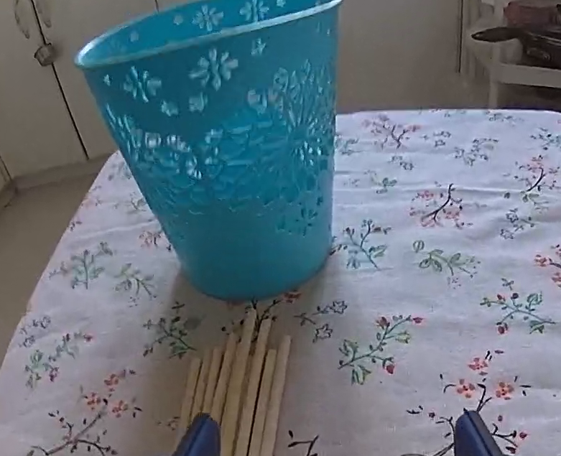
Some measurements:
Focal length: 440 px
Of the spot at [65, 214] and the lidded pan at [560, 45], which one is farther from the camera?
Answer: the spot at [65, 214]
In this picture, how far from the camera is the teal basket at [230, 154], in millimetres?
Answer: 191 millimetres
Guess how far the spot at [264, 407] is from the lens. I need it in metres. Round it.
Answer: 0.20 metres
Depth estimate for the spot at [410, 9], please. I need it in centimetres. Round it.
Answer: 93 centimetres
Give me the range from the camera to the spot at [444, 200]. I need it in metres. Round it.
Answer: 0.30 metres
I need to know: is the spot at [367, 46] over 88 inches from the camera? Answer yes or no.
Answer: no
